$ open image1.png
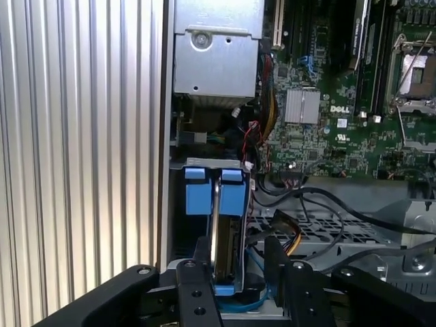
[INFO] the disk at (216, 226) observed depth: 0.240 m
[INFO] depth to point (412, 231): 0.297 m
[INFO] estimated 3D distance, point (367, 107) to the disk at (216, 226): 0.248 m
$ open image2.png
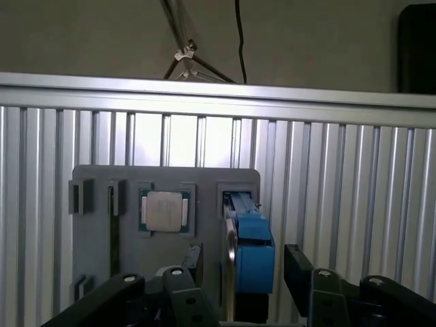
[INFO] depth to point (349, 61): 1.089 m
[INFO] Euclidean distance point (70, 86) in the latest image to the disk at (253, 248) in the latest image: 0.268 m
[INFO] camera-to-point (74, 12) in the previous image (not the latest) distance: 0.347 m
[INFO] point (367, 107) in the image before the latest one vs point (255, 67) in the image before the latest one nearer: point (255, 67) in the image before the latest one
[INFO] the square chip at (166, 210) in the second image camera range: 0.281 m
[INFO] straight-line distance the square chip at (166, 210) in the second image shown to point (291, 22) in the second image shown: 1.076 m
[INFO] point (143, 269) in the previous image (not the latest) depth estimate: 0.106 m
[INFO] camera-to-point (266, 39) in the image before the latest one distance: 0.335 m
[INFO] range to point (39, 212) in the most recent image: 0.302 m
